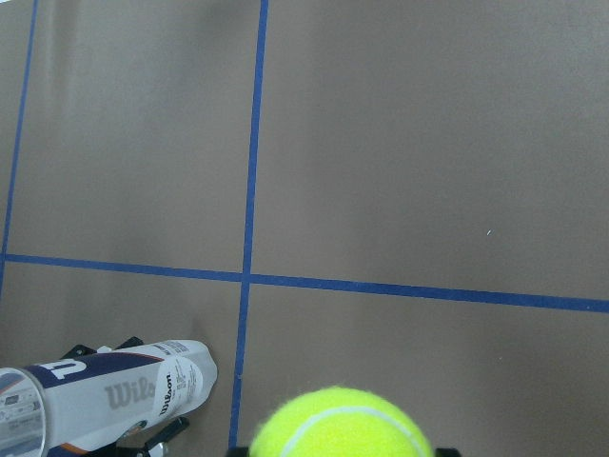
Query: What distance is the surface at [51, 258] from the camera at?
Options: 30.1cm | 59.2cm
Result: 59.2cm
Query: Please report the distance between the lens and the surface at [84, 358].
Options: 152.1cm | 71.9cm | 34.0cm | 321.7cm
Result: 34.0cm
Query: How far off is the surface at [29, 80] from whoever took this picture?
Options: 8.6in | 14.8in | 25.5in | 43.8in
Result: 25.5in
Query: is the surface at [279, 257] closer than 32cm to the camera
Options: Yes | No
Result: No
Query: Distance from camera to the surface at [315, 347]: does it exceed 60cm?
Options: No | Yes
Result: No
